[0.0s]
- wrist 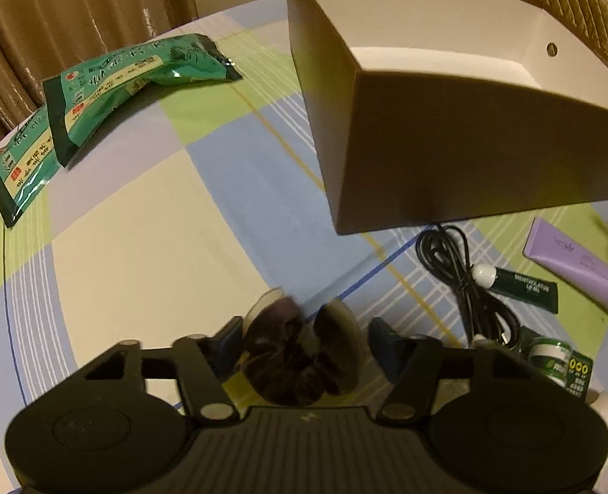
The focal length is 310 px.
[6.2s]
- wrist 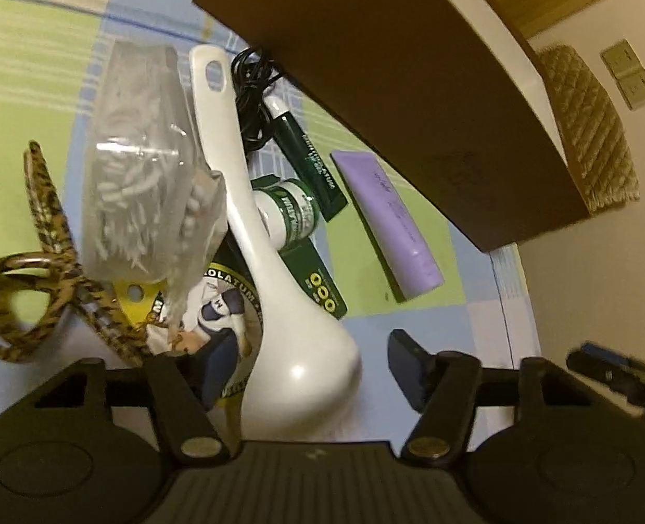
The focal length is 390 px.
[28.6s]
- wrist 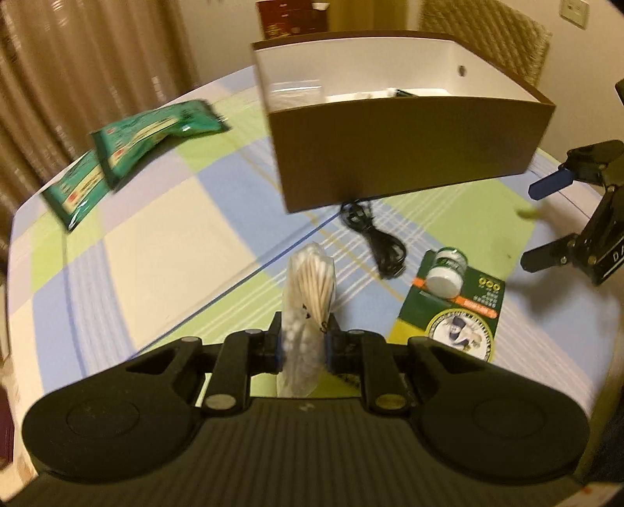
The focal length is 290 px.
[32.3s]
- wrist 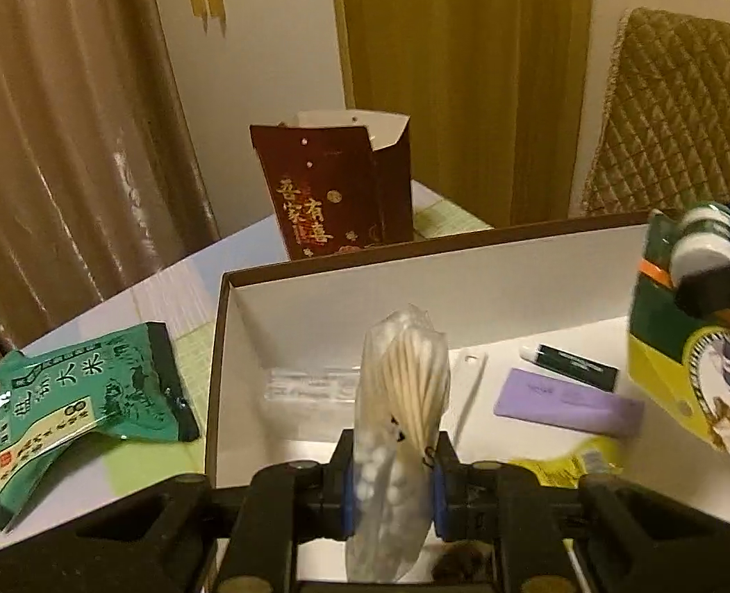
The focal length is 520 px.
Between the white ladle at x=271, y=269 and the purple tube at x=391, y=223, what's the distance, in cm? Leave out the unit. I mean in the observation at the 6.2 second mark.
13.0
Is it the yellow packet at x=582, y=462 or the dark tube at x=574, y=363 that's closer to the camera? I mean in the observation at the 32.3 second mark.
yellow packet
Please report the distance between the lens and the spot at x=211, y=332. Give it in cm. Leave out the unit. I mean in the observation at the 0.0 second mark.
18.3
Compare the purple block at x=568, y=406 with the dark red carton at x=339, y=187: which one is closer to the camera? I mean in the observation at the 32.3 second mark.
purple block
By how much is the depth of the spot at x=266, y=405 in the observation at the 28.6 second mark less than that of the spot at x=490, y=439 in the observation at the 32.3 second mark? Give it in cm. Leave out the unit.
32.2
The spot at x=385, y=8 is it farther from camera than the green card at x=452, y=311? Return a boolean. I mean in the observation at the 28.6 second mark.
True
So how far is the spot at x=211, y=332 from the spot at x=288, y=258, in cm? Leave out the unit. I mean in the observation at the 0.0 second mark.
7.0
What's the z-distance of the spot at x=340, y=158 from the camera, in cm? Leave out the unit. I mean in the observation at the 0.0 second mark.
15.4
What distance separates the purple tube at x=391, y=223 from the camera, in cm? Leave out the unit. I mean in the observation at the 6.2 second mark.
25.6
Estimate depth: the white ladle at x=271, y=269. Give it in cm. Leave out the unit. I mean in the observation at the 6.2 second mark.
14.7
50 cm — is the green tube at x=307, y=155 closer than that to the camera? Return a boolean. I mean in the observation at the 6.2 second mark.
True
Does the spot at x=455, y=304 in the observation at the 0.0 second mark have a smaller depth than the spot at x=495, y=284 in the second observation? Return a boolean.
True
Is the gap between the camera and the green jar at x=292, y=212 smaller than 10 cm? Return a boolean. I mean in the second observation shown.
False
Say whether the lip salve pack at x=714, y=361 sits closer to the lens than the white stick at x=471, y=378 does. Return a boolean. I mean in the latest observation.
True
